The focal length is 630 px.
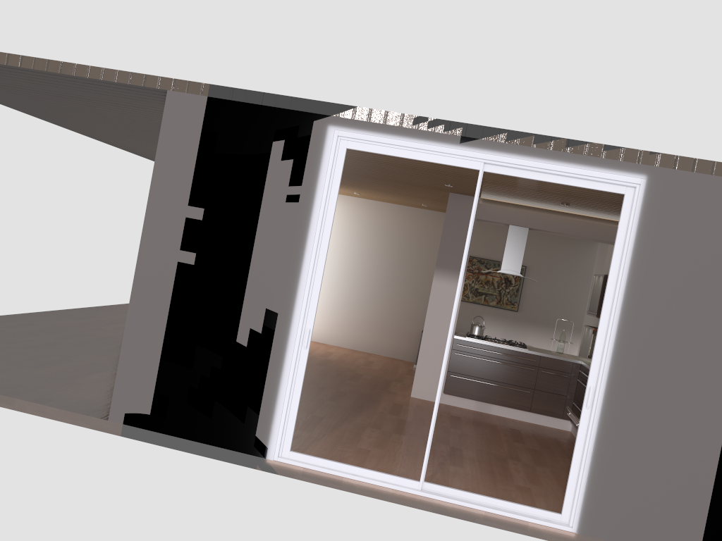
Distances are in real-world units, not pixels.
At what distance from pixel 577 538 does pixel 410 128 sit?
10.6 feet

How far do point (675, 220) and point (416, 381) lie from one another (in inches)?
173

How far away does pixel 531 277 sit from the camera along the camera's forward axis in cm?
1078

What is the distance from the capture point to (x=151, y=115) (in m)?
6.41

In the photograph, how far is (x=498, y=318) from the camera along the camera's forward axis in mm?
10859

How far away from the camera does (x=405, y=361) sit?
36.3ft

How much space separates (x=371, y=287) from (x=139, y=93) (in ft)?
21.2

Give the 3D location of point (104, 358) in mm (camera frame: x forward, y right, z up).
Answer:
(7085, -2904, -1003)

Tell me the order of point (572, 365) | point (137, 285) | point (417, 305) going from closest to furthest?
point (137, 285), point (572, 365), point (417, 305)

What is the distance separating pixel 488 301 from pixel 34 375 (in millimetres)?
7264

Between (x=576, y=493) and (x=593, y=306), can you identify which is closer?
(x=576, y=493)

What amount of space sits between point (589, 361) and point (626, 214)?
4068 mm

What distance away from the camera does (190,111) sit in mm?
4956

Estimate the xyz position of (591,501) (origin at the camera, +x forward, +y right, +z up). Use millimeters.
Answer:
(4503, 1658, -1663)

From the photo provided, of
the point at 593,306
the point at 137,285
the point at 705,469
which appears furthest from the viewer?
the point at 593,306

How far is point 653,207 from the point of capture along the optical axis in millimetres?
4449

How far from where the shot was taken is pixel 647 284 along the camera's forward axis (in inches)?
175

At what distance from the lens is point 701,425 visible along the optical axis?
4.40 m

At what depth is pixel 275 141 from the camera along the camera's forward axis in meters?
4.85

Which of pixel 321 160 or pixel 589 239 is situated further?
pixel 589 239

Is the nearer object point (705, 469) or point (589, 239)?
point (705, 469)

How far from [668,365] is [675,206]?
1135mm

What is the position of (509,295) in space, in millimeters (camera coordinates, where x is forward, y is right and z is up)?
(10816, 2567, -433)
